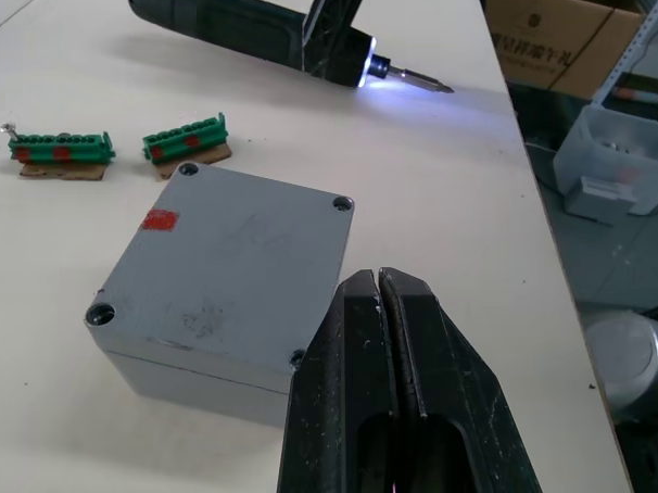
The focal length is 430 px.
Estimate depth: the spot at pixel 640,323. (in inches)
12.2 in.

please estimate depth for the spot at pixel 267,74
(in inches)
12.5 in.

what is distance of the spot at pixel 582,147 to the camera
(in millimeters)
1163 mm.

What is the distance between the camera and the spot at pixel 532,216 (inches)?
10.4 in.

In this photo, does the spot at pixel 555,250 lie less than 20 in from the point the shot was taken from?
Yes.

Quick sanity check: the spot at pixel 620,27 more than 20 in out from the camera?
Yes.

